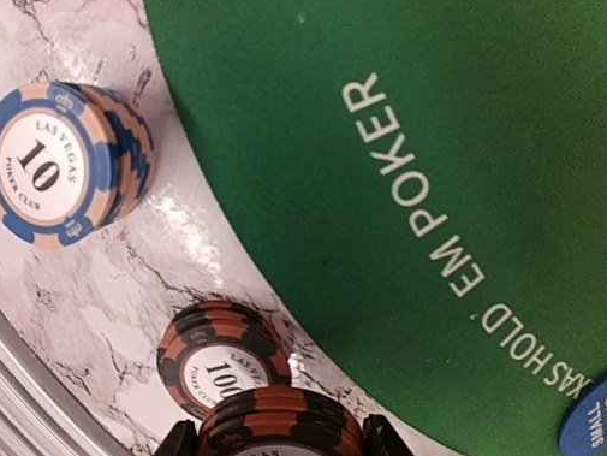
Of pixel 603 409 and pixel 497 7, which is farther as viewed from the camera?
pixel 603 409

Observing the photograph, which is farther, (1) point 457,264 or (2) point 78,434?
(2) point 78,434

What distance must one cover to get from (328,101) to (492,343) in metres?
0.093

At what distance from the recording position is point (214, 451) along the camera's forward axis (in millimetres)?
77

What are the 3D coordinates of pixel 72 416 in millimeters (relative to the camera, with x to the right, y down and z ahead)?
(-95, 79, 141)

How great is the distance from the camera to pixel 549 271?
11.9 cm

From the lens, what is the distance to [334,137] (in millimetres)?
108

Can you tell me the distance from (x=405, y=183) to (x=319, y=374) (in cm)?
6.7

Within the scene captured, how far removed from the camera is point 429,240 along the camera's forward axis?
11.6 centimetres

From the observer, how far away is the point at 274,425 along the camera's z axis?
0.076 metres

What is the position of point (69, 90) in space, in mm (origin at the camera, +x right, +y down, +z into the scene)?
(-51, -30, 78)

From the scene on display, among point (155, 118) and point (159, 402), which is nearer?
point (155, 118)

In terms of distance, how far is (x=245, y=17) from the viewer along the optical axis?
0.099 metres

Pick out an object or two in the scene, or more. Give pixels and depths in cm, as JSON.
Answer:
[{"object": "green mat", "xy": [441, 125], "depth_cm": 10.7}, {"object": "marble table", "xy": [45, 330], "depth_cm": 12.8}]

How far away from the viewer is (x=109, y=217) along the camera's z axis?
91 millimetres

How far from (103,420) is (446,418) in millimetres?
131

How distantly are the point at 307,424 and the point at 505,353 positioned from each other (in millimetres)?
85

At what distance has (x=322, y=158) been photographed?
0.109m
